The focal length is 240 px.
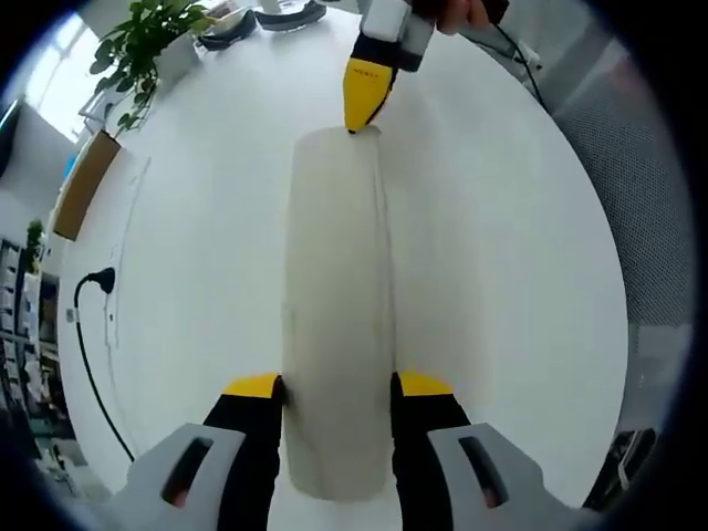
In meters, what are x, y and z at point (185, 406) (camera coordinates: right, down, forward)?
(-0.140, 0.121, 0.142)

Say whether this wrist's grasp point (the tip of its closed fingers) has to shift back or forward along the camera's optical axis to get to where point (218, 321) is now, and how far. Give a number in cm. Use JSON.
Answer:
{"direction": "forward", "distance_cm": 3.0}

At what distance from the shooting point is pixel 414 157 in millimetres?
159

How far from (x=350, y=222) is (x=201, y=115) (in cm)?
32.0

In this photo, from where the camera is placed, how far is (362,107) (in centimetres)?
12.1

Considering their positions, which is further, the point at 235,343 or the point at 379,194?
the point at 235,343

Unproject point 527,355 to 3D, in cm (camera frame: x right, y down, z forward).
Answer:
(11.9, 5.8, 11.2)

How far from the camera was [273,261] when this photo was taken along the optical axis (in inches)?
6.20

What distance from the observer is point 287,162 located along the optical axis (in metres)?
0.179

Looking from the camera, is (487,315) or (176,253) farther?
(176,253)

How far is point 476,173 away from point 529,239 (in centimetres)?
6.4

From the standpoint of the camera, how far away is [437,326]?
12.9 cm

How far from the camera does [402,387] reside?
0.089 meters

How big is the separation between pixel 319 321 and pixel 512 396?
5.35 inches

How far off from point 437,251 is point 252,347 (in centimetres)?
13.8

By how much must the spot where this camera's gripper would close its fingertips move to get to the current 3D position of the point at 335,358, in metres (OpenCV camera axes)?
(-0.002, -0.009, -0.024)

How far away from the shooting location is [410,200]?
0.151 metres

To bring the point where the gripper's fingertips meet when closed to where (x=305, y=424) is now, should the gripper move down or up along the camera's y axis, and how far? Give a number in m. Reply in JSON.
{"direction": "down", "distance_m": 0.024}

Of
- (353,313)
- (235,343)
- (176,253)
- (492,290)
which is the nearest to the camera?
(353,313)

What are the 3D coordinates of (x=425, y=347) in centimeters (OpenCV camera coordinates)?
(4.7, 4.7, 12.7)

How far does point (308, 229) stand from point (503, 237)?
0.129 meters

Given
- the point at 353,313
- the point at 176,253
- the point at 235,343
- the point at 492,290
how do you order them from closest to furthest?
1. the point at 353,313
2. the point at 492,290
3. the point at 235,343
4. the point at 176,253

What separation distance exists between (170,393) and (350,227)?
21.4 centimetres

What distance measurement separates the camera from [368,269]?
0.362 feet

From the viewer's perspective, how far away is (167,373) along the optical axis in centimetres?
15.2

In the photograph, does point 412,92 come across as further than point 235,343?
Yes

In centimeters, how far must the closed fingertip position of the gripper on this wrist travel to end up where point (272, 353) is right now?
4.9
